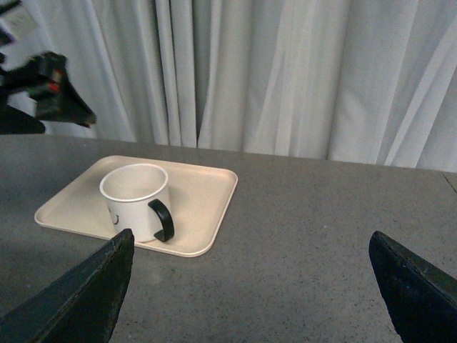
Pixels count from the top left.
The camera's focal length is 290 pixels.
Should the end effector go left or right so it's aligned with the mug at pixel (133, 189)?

left

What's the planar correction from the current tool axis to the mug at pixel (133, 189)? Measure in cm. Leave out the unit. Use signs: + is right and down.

[-16.0, 17.7]

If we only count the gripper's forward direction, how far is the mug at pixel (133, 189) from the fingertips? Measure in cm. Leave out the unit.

30.3

